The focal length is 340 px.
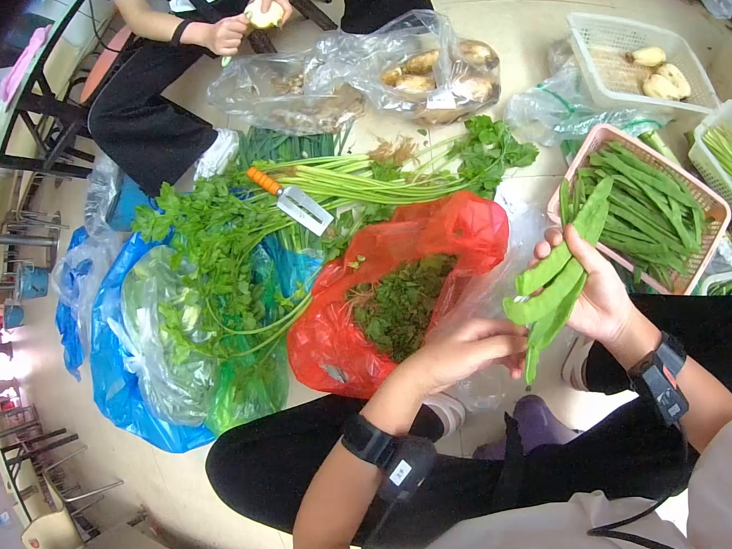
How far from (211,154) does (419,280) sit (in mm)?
689

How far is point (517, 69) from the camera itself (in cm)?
69.2

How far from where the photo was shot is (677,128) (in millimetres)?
517

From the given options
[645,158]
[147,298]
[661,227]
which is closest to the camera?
[661,227]

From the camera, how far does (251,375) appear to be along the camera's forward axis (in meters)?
0.612

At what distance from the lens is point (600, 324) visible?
25.3cm

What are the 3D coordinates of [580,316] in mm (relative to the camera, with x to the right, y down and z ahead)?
(192, 35, 260)

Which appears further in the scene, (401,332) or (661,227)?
(401,332)

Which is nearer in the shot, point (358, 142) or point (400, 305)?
point (400, 305)

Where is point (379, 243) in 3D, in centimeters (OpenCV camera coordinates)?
(2.2, -5.3, 58.5)

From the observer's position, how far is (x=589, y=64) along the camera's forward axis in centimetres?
45.8

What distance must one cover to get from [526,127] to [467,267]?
0.369 metres

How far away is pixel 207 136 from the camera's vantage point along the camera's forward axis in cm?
80.6

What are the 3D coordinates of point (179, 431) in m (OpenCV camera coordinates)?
(-0.493, 0.359, 0.690)

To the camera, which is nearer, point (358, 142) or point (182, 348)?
point (182, 348)

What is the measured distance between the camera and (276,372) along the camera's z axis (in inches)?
26.90

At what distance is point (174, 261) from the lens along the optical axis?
597mm

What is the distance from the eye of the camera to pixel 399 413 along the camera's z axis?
0.295 metres

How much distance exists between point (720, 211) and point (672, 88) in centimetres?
33.9

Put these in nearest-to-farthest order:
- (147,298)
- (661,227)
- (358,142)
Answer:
(661,227)
(147,298)
(358,142)

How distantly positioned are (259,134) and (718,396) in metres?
1.041

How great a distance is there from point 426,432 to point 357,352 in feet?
0.690

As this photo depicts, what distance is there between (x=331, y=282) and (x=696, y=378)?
60.0 centimetres
